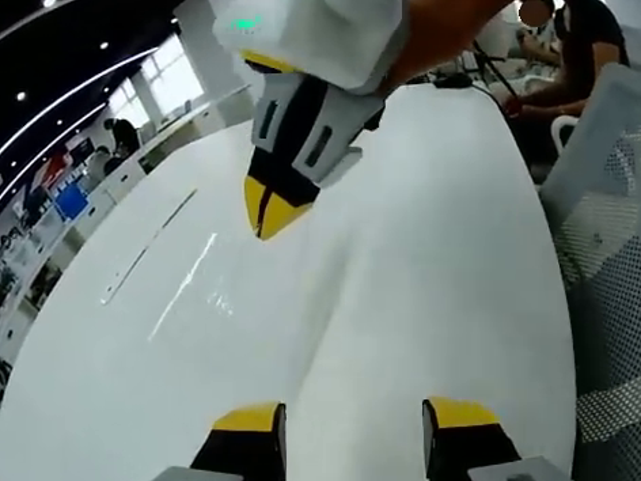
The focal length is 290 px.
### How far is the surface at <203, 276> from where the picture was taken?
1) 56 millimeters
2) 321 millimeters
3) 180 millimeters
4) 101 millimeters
2

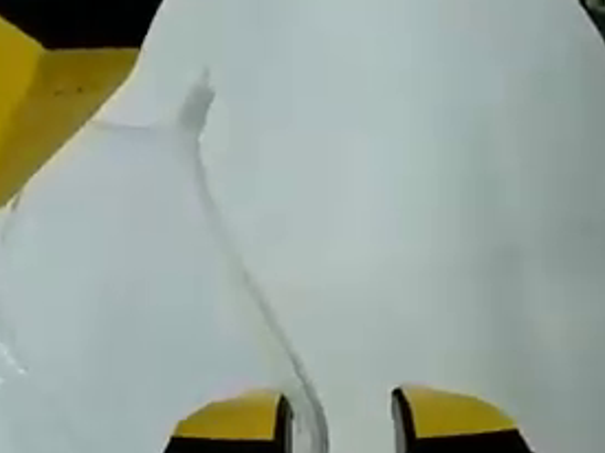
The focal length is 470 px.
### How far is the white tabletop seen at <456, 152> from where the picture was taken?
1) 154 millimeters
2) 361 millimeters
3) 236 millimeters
3

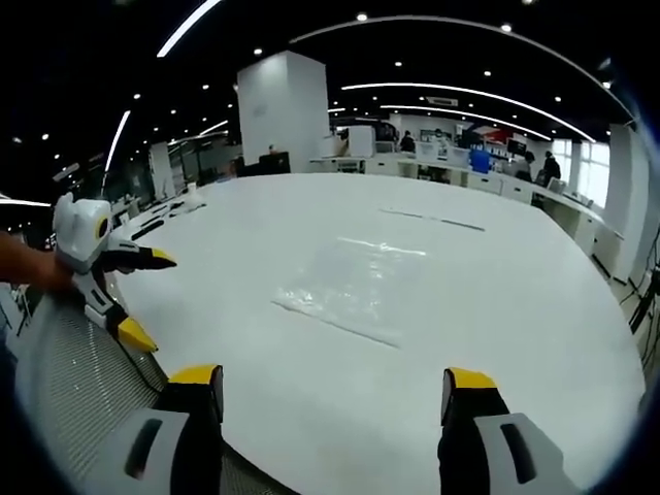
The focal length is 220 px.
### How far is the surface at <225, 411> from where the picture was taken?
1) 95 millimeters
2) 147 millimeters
2

